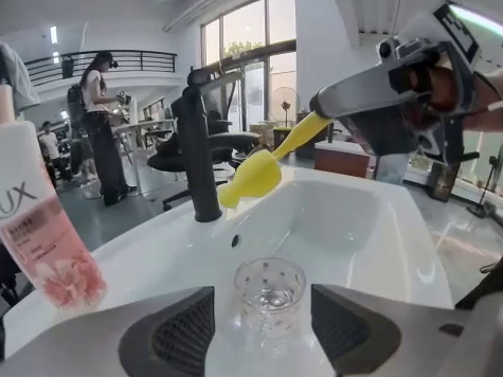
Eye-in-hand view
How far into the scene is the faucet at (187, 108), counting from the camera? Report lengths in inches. The camera is separated from the faucet at (187, 108) by 6.8in.
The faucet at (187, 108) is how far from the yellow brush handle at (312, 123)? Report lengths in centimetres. The segment joining the yellow brush handle at (312, 123) and the faucet at (187, 108) has a length of 15.6cm.
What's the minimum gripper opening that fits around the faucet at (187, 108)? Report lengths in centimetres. The faucet at (187, 108) has a width of 3.6cm.
